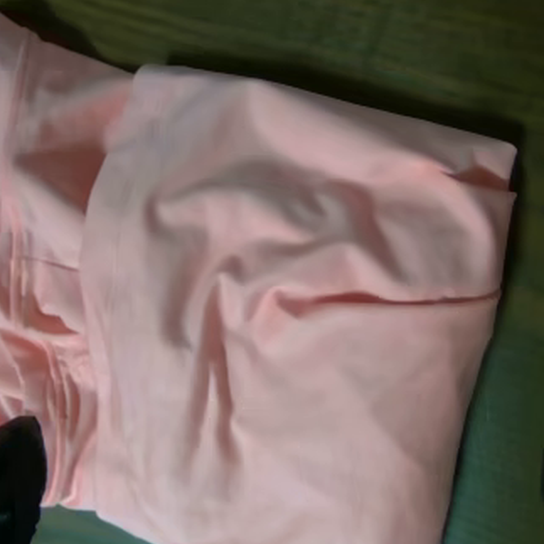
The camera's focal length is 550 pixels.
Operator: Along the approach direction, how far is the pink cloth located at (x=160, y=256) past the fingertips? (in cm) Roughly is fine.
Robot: 13 centimeters
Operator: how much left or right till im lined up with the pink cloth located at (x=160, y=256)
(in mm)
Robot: Left 53 millimeters
